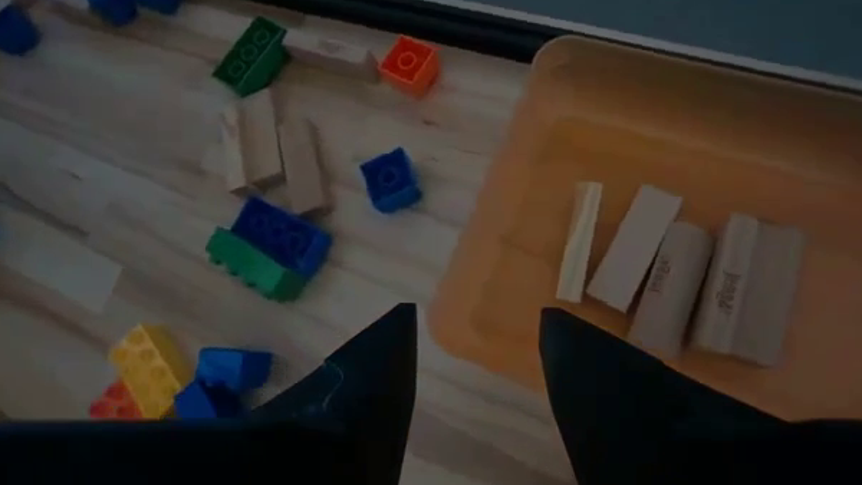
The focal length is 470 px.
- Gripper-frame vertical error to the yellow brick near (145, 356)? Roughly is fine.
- down by 13 centimetres
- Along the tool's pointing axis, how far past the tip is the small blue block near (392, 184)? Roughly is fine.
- 21 centimetres
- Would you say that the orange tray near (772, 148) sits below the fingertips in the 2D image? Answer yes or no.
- no
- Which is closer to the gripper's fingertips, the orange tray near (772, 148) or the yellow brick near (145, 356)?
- the orange tray
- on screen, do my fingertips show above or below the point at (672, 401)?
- above
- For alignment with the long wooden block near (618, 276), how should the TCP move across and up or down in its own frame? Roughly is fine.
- right by 9 centimetres / down by 6 centimetres
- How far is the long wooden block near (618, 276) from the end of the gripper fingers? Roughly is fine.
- 18 centimetres
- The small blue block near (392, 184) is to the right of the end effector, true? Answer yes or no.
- no
